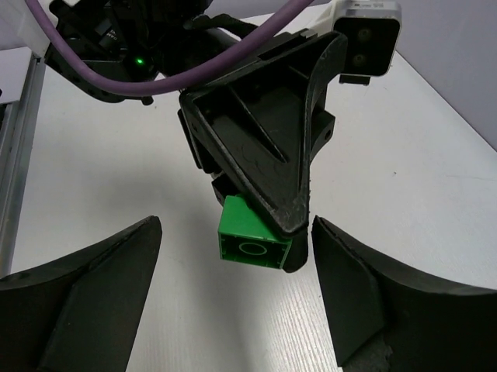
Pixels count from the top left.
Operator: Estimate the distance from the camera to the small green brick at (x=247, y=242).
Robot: I'd estimate 13.3 cm.
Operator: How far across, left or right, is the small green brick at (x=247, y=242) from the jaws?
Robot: Maybe 0.6 cm right.
